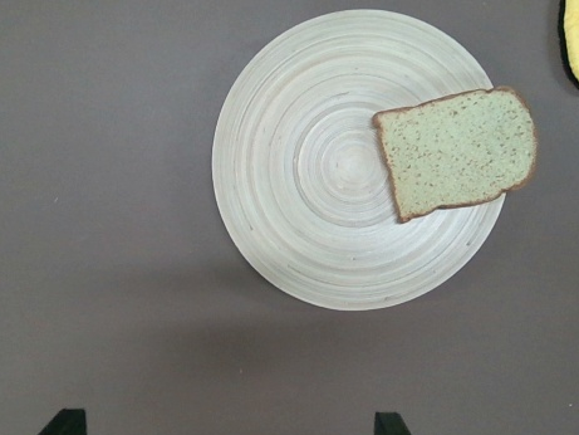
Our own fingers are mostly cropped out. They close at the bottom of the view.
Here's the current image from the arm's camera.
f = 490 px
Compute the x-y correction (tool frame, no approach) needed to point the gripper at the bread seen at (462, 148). 205 mm right; 121 mm up
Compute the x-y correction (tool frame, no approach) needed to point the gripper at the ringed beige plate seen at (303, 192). 51 mm right; 77 mm up
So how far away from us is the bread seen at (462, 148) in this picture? around 477 mm
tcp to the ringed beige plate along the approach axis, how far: around 361 mm
